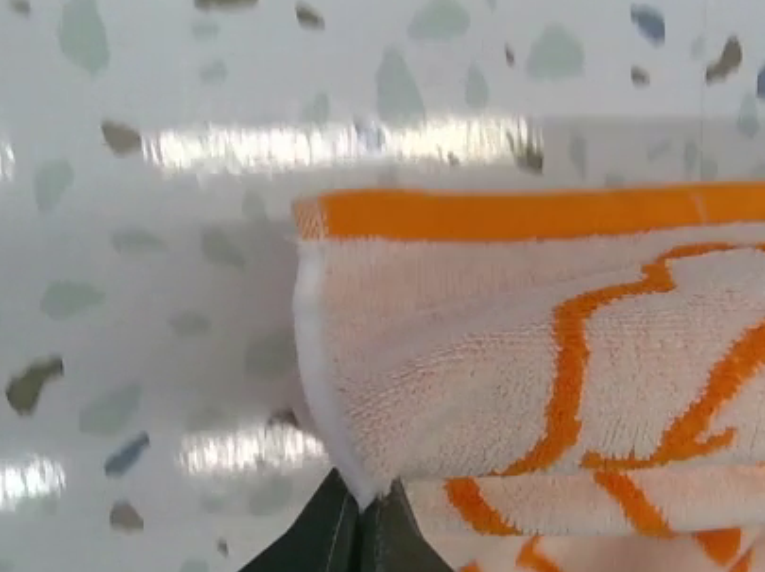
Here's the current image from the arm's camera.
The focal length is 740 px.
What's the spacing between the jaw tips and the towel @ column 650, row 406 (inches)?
Approximately 2.8 in.
